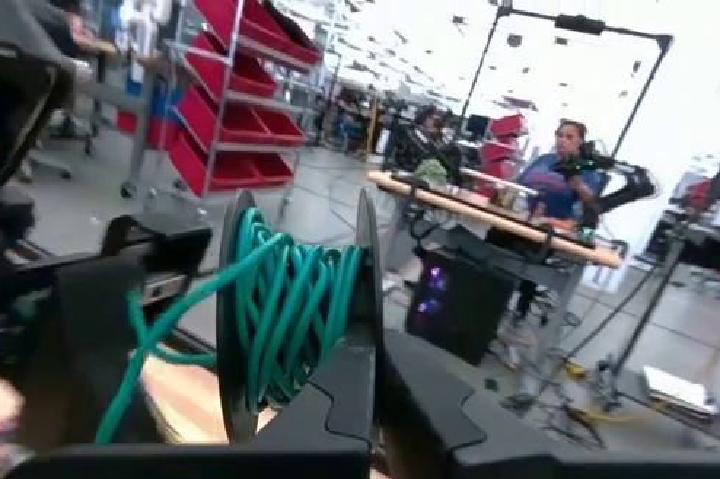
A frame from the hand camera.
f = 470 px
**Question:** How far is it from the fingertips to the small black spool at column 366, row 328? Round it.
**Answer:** 1 cm.

